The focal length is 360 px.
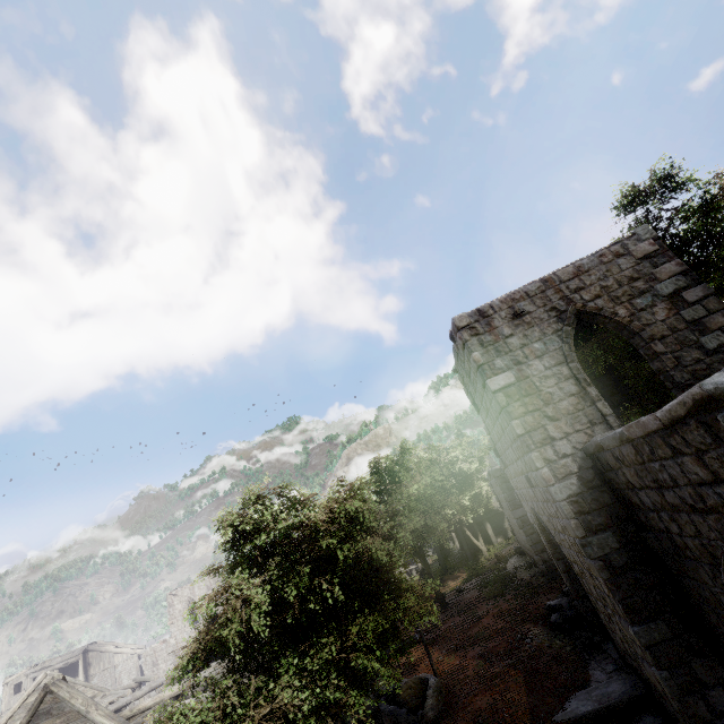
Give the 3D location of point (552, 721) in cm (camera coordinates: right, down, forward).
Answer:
(457, 861, 868)

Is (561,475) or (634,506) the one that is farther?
(561,475)

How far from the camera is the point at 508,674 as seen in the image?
35.0 ft

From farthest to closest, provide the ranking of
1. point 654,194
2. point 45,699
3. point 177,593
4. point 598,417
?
1. point 177,593
2. point 45,699
3. point 654,194
4. point 598,417

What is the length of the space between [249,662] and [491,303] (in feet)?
35.6

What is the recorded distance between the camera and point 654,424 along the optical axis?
5.47 metres

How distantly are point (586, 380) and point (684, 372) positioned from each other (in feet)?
6.86

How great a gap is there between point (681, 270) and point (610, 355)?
279 cm

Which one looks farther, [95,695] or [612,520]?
[95,695]

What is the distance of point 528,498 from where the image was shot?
11891mm

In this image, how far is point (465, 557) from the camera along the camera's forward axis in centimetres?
3175

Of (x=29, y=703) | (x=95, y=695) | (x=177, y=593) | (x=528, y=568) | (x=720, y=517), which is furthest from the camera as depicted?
(x=177, y=593)

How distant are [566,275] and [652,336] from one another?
2.63 meters

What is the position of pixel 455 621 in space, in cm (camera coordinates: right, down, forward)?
(421, 1171, 1633)

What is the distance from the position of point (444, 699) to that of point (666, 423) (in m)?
11.4

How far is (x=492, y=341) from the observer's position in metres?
10.1

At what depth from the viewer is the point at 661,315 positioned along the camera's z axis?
365 inches

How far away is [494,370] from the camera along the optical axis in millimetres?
9828

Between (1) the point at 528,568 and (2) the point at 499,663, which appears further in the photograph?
(1) the point at 528,568

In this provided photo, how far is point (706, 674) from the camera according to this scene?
269 inches

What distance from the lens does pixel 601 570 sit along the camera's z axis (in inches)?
304

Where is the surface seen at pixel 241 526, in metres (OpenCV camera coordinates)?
(-2.61, 3.57, 7.85)

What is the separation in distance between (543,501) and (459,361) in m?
4.94
